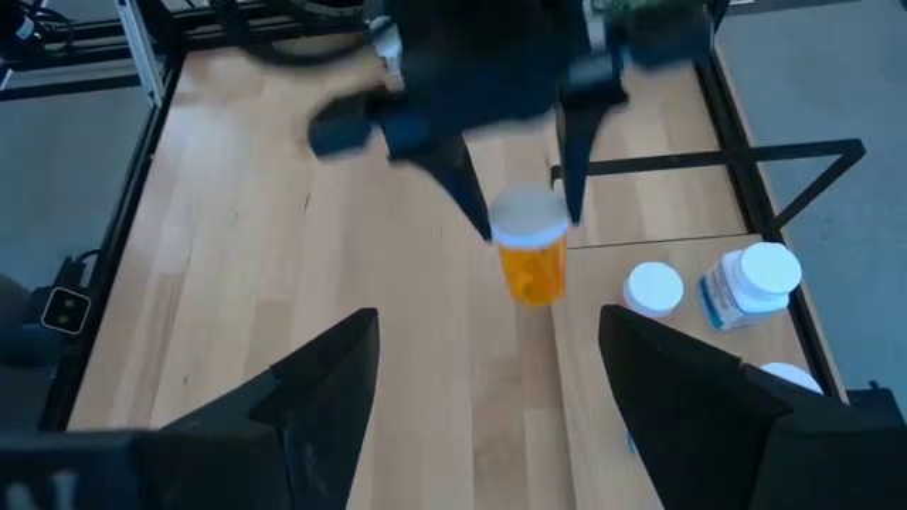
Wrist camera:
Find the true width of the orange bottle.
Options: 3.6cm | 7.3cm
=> 3.6cm
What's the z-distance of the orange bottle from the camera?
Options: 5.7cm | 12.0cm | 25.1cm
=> 25.1cm
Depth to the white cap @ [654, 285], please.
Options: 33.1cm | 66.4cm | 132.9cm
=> 33.1cm
